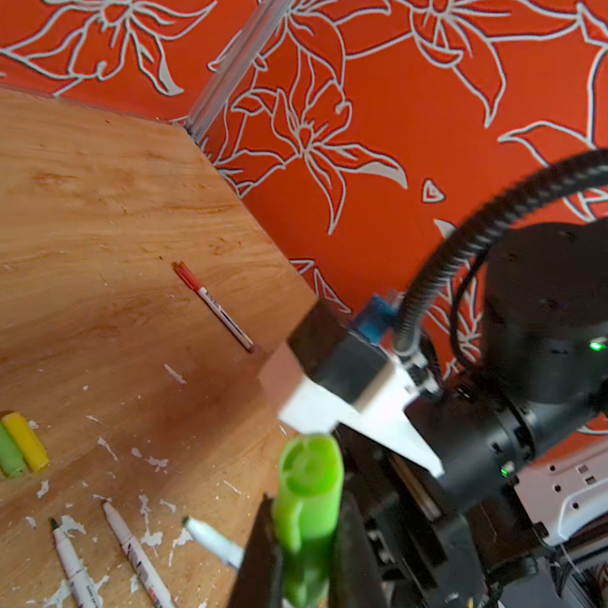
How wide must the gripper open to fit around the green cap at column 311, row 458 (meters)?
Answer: 0.012 metres.
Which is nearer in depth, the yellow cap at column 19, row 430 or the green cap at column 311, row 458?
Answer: The green cap.
